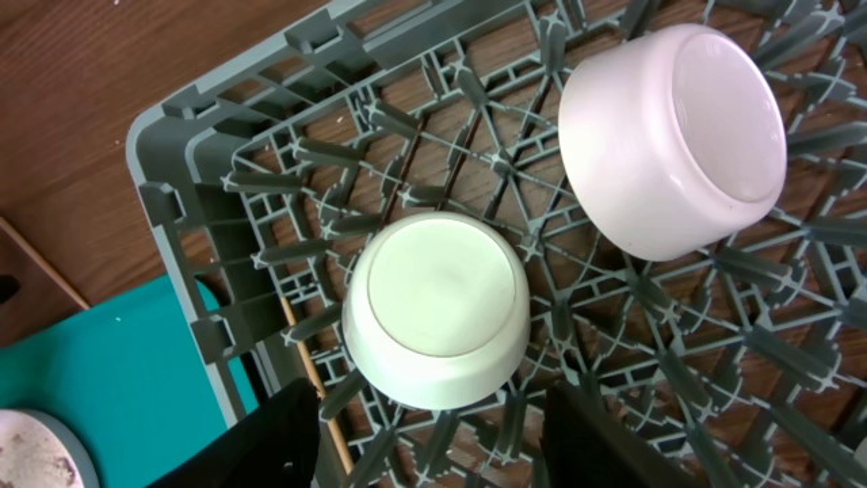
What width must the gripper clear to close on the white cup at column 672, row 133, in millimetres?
104 millimetres
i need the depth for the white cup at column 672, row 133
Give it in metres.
0.178 metres
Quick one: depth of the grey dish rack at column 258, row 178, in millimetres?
297 millimetres
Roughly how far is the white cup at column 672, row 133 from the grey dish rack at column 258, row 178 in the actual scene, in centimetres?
24.6 centimetres
